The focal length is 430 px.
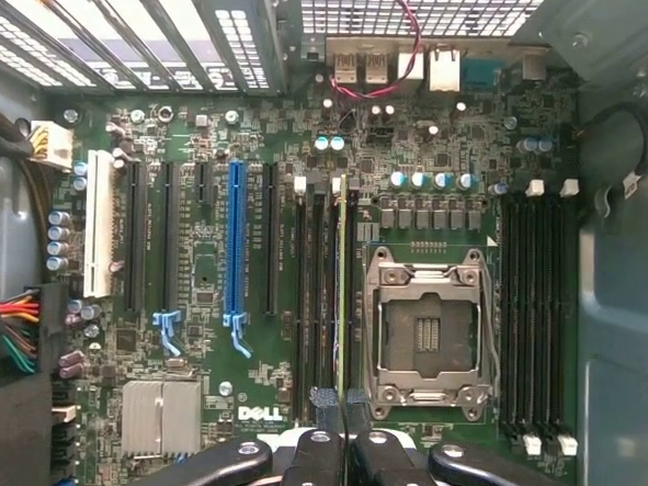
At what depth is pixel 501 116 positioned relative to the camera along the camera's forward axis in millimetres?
266

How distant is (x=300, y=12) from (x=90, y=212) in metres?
0.162

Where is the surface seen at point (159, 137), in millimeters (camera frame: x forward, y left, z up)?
(264, 102, 65)

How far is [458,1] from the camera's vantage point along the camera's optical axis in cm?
19.6

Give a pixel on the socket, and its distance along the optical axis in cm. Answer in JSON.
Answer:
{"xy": [428, 325], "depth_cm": 25.9}

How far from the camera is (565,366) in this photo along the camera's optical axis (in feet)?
0.856

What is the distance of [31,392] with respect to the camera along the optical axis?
8.68 inches

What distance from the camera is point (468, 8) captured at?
20.2 cm

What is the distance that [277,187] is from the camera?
0.848ft

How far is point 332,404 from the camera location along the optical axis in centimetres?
12.1

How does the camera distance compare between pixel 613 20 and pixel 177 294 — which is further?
pixel 177 294

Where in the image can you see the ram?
[341, 259]

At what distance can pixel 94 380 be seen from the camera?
260 mm

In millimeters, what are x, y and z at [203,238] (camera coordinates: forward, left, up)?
(263, 74, 3)

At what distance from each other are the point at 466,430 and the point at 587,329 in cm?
9.3

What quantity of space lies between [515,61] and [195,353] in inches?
10.10

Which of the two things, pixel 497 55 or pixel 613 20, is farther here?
pixel 497 55

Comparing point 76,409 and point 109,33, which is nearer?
point 109,33

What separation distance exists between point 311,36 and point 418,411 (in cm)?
22.4
